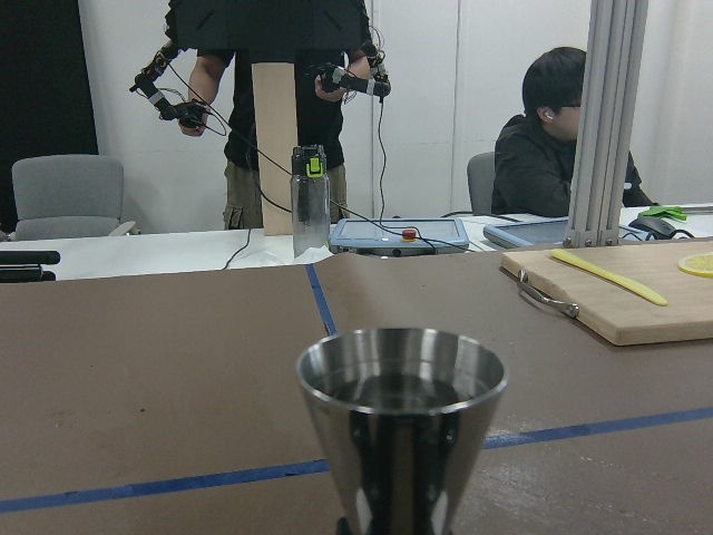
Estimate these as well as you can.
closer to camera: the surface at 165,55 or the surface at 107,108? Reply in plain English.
That's the surface at 165,55.
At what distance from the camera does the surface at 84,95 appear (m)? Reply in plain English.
Roughly 2.2 meters from the viewpoint.
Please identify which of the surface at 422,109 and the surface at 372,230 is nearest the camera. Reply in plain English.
I'd say the surface at 372,230.
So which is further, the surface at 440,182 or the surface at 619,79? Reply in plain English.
The surface at 440,182 is farther.
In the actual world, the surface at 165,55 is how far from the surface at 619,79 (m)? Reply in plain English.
About 1.0 meters, straight-line.
